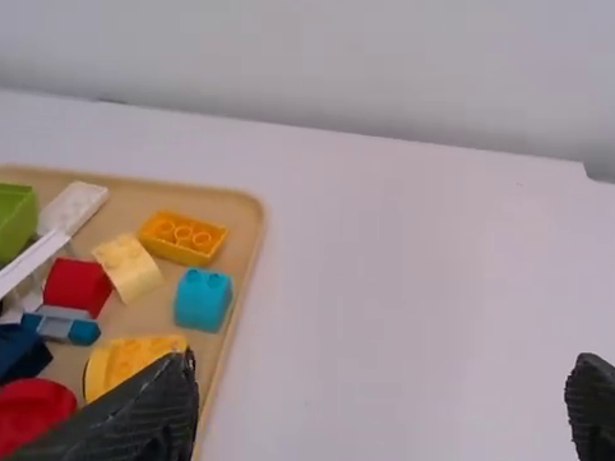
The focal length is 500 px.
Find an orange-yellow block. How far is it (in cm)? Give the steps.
Location: (177, 238)
Endpoints: (141, 227), (217, 250)
Apparent size = sqrt((217 - 141)^2 + (250 - 227)^2) = 79 px
Real size: about 6.4 cm
Distance from the camera = focal length * real size / apparent size = 500 * 6.4 / 79 = 40.5 cm
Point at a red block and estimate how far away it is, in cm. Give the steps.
Location: (78, 285)
Endpoints: (73, 306), (85, 262)
Apparent size = sqrt((85 - 73)^2 + (306 - 262)^2) = 46 px
Real size: about 3.1 cm
Distance from the camera = focal length * real size / apparent size = 500 * 3.1 / 46 = 33.7 cm
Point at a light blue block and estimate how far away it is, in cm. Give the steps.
Location: (203, 299)
Endpoints: (197, 328), (208, 270)
Apparent size = sqrt((208 - 197)^2 + (328 - 270)^2) = 59 px
Real size: about 4.2 cm
Distance from the camera = focal length * real size / apparent size = 500 * 4.2 / 59 = 35.6 cm
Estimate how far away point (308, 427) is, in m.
0.318
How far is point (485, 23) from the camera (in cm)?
48.6
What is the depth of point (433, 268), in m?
0.422
